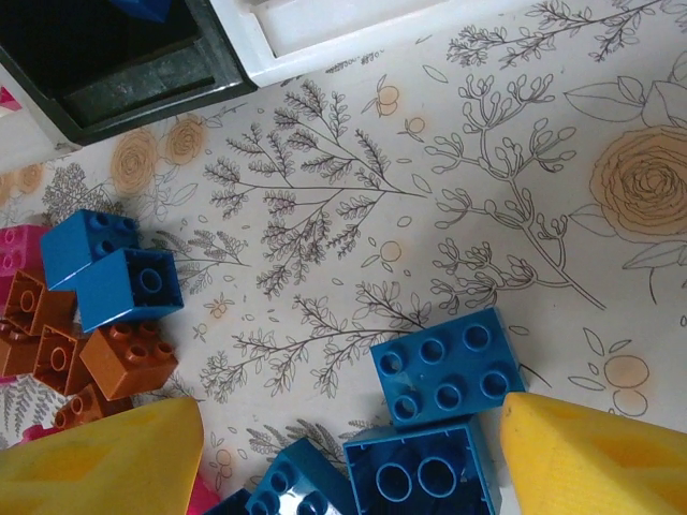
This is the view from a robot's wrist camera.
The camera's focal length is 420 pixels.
I want a half-size crop that includes the orange-brown brick located at x=127, y=358. Which half do I discard, left or right?
[1] right
[2] left

[1] right

Should someone behind the camera, looking the same way, grab the blue brick located at x=447, y=370 with their right or left hand if they want to reach across their body?
[1] right
[2] left

[2] left

From the camera's spot, on which side of the blue lego located at x=302, y=483 should I tell someone to look for the orange-brown brick located at x=127, y=358, right or left?
[1] right
[2] left

[2] left

Which way would a fan aimed from the blue lego located at x=302, y=483 at the blue brick located at x=447, y=370 push the air, left or right as seen by the camera?
[1] left
[2] right

[2] right

